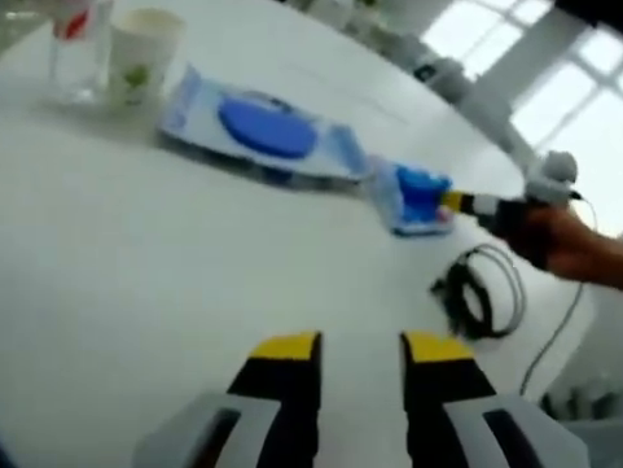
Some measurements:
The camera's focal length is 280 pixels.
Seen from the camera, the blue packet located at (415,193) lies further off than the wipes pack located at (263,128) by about 6.4 cm.
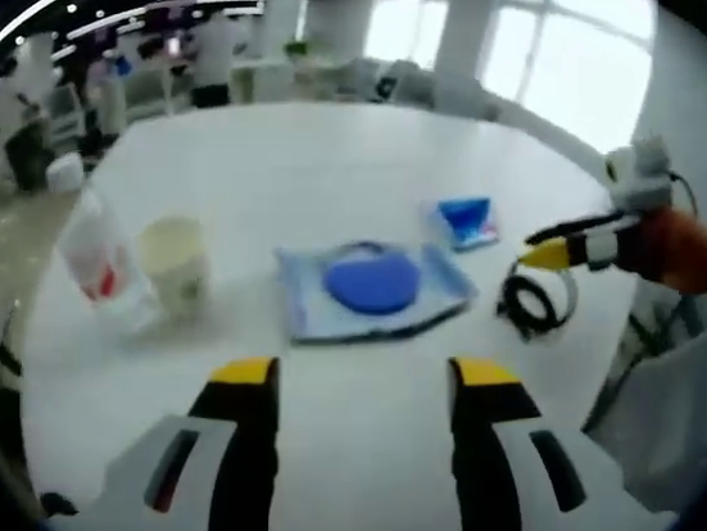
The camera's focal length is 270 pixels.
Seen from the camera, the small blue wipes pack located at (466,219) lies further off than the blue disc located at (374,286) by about 11.8 cm.
